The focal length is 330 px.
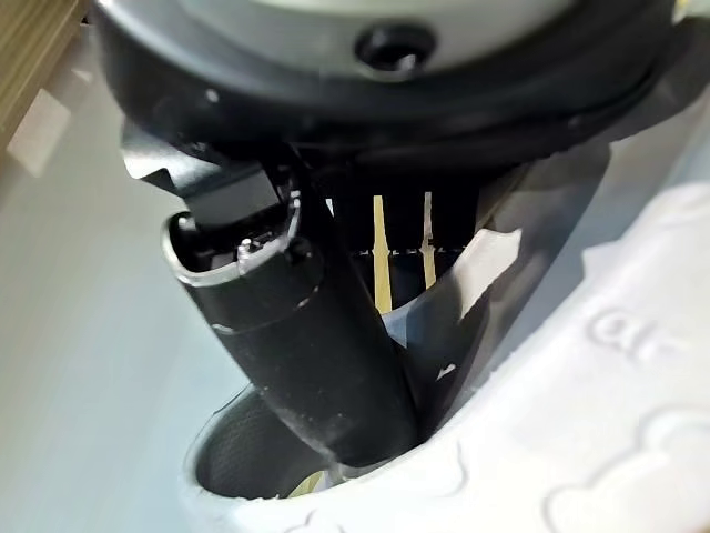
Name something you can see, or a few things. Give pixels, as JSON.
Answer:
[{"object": "slipper", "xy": [621, 422]}]

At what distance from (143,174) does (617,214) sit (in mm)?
83

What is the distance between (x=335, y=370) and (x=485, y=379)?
3.3 cm

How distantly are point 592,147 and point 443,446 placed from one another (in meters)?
0.071

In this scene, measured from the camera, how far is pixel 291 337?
61 mm

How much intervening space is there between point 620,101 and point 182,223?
0.241ft

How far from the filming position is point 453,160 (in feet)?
0.198

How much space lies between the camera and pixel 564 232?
0.234 ft

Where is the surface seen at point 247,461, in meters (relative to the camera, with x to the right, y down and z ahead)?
(-0.029, 0.050, 0.093)

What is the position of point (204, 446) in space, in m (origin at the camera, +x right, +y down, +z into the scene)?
(-0.039, 0.044, 0.089)

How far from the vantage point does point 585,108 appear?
49 millimetres

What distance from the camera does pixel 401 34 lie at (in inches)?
1.67

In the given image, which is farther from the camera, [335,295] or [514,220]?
[514,220]

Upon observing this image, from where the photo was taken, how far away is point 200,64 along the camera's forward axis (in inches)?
1.67

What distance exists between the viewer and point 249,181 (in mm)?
54

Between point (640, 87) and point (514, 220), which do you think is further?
point (514, 220)

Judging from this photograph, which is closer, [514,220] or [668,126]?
[668,126]

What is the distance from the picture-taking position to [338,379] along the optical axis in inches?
2.66
